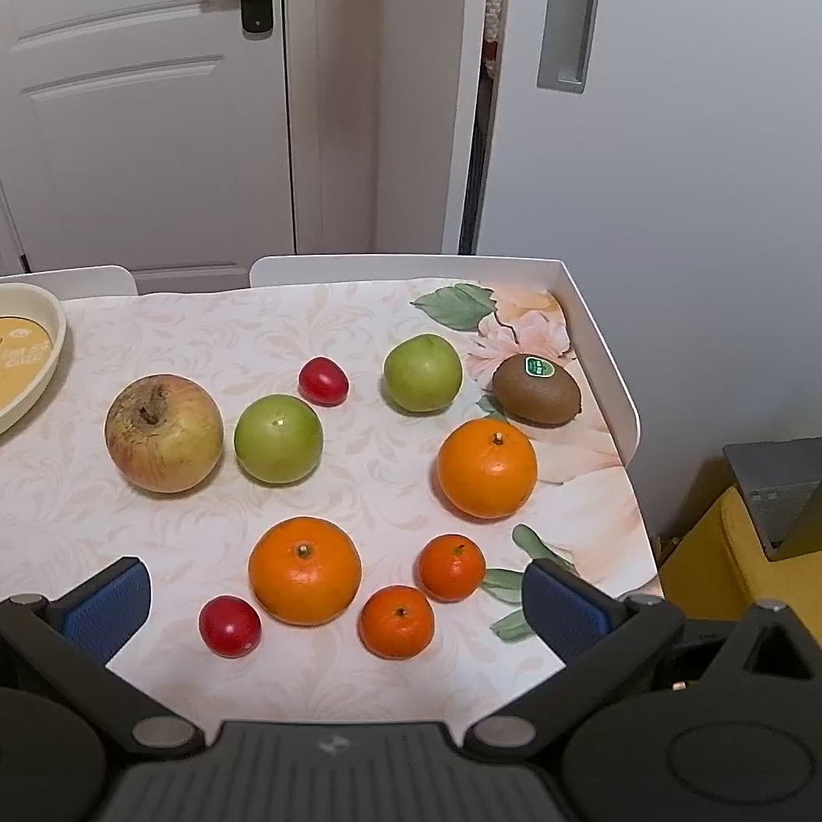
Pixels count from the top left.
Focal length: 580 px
**After mirroring the image top-to-bottom, which would appear higher, the small red fruit near x=231, y=627 or the kiwi?
A: the kiwi
B: the small red fruit**
B

**Camera's view: is rightward or leftward the way to push the kiwi so it ends up touching the small red fruit near x=231, y=627?
A: leftward
B: rightward**
A

**Once the picture is rotated 180 degrees, which would have the smaller top-origin y pixel value, the kiwi or the small red fruit near x=231, y=627?
A: the kiwi
B: the small red fruit**
B

**Which way would a fan aimed from the small red fruit near x=231, y=627 at the kiwi push the air, right or left as seen by the camera?
A: left
B: right**
B

